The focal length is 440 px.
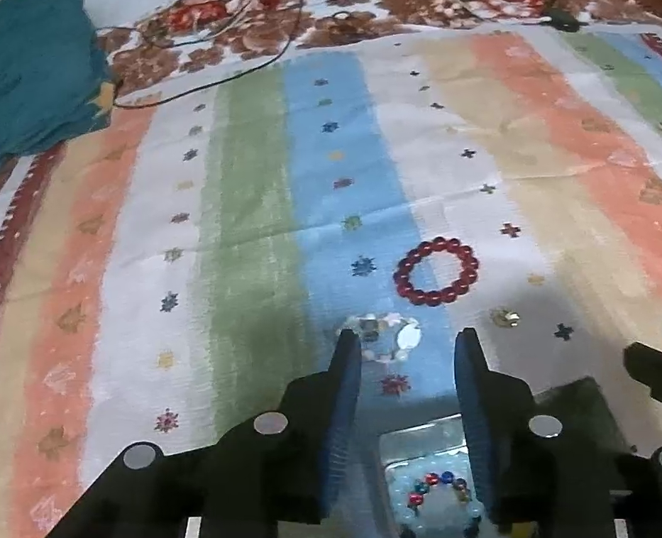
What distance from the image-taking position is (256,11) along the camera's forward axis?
2.637 feet

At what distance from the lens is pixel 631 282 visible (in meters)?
0.33

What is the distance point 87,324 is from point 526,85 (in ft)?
2.08

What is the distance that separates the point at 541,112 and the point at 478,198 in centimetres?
19.7

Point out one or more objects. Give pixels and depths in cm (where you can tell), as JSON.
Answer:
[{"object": "pale blue bead bracelet", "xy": [435, 508]}, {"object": "small metal tray", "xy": [421, 444], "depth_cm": 25.6}, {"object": "teal cloth", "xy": [23, 103]}]

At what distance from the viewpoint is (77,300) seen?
420 millimetres

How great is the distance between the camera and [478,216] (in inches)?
15.83

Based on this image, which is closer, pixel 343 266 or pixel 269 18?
pixel 343 266

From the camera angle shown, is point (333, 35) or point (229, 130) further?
point (333, 35)

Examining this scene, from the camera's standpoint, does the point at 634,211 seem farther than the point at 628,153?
No

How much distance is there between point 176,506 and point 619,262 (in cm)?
40.4

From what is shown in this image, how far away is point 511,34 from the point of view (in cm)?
65.3

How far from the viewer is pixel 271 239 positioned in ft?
1.42

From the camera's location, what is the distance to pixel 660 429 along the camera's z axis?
239mm

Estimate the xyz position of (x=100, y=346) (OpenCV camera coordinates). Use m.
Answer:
(-0.227, 0.077, 0.379)

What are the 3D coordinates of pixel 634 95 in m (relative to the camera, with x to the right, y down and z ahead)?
(0.455, -0.264, 0.507)

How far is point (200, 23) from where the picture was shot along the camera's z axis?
805 millimetres

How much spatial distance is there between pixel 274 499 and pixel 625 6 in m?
1.09
